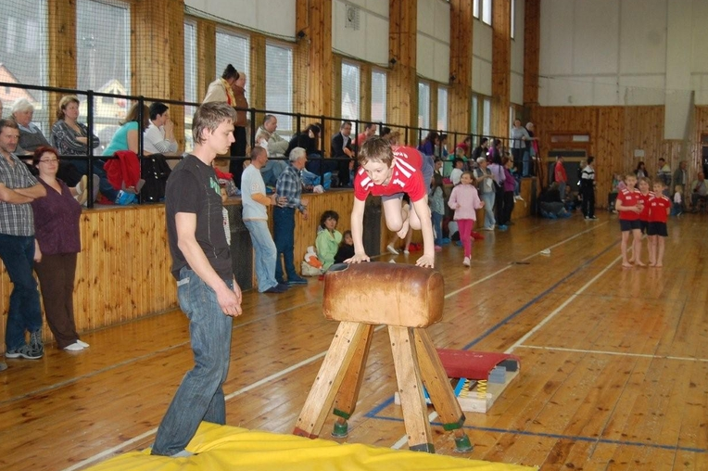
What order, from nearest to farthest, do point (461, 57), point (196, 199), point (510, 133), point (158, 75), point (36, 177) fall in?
point (196, 199) < point (36, 177) < point (158, 75) < point (461, 57) < point (510, 133)

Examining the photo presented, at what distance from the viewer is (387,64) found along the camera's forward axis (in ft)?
66.3

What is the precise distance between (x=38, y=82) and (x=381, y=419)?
6257 millimetres

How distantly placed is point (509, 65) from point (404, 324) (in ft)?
83.5

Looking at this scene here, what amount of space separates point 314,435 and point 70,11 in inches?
283

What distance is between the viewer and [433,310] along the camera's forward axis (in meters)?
4.88

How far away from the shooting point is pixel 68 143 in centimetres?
867

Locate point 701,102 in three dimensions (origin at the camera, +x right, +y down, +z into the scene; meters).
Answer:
(11.94, -4.58, 29.26)

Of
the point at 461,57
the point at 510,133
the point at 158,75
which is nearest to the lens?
the point at 158,75

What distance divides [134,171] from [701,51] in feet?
82.5

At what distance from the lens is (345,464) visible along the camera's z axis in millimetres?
4366

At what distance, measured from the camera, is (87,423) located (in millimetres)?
5682

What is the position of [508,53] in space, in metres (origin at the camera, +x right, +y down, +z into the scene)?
(5.24, -6.19, 28.88)

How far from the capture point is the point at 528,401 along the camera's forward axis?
6360 millimetres

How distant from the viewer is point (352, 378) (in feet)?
17.9

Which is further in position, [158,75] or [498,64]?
[498,64]

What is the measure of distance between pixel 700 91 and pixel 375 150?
27.2 metres

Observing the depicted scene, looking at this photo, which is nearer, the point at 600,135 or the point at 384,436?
the point at 384,436

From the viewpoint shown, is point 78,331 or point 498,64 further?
point 498,64

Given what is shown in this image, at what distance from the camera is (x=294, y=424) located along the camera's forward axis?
572 cm

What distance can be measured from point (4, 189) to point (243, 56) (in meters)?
7.93

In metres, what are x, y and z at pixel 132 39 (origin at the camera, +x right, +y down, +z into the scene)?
(-2.95, -2.60, 11.26)

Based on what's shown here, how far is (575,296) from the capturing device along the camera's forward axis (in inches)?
448
